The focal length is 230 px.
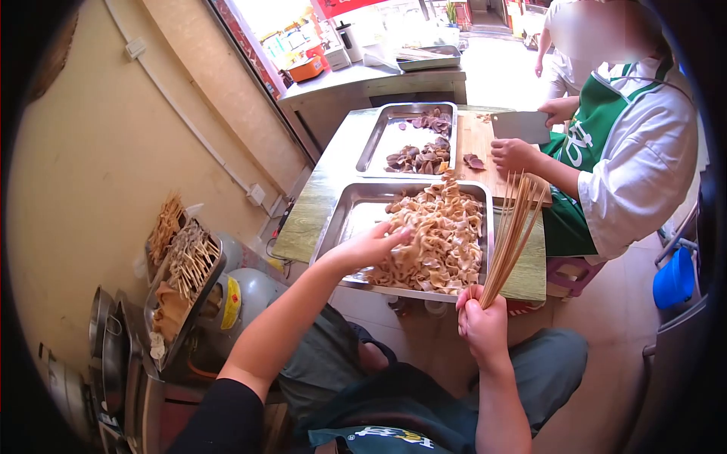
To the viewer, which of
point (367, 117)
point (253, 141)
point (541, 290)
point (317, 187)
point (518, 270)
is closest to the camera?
point (541, 290)

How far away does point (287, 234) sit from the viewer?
0.613 meters

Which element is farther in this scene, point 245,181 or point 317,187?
point 245,181

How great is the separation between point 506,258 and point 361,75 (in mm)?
885

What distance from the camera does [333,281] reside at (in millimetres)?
352

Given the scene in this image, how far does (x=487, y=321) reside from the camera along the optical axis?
0.261 meters

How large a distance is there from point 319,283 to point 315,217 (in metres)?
0.289

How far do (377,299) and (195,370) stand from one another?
0.890 meters

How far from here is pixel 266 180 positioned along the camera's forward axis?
1212 millimetres

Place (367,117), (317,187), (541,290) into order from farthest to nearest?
(367,117), (317,187), (541,290)

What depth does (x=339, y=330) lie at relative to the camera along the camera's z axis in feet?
1.665

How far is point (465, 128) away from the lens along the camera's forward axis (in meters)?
0.587

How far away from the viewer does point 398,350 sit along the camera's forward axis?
32.82 inches

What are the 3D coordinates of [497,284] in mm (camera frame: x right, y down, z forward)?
(184, 82, 265)

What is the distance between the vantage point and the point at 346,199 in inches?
21.76

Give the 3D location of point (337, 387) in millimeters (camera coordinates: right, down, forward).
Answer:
(-50, 364, 419)

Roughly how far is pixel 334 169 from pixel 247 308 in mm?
462

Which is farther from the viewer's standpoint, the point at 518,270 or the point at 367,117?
the point at 367,117

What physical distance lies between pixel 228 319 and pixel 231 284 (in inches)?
3.75

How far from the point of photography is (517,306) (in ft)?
2.204

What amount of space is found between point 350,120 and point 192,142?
0.709m

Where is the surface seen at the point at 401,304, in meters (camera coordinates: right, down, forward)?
(0.146, 0.285, 0.776)
